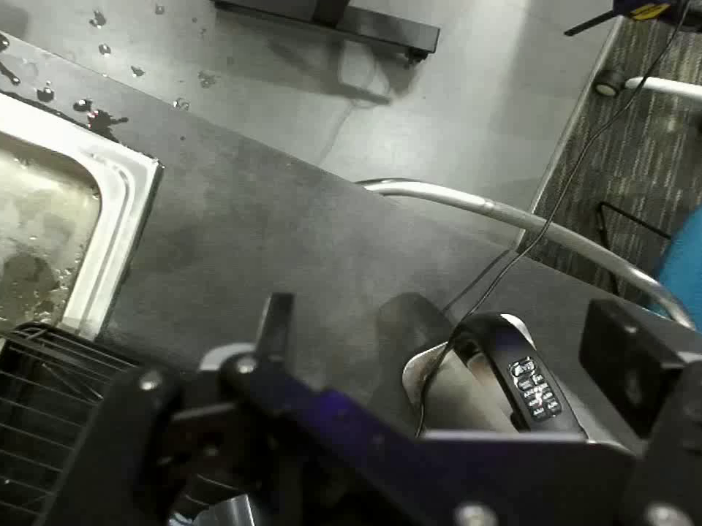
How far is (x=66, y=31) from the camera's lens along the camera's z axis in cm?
127.5

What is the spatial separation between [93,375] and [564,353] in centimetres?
55.4

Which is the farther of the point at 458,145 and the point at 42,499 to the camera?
the point at 458,145

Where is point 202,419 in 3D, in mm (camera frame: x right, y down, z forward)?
(-30, 32, 110)

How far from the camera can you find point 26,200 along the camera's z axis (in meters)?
0.601

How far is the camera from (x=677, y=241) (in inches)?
50.11

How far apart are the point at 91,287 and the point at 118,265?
3.7 cm

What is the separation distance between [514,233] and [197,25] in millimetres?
989

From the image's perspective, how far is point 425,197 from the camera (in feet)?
2.370

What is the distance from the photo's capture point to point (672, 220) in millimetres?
1734

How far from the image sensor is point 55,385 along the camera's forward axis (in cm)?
55.7

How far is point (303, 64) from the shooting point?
140.9cm

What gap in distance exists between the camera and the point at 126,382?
105 millimetres

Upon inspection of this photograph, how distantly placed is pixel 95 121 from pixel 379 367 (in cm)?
41.4

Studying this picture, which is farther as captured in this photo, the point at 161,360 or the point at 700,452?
the point at 161,360

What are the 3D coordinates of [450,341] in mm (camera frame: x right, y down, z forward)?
(114, 90, 615)

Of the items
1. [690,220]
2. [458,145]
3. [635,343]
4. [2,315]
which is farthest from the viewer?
[458,145]

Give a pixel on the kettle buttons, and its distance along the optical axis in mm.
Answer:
(534, 388), 443 mm
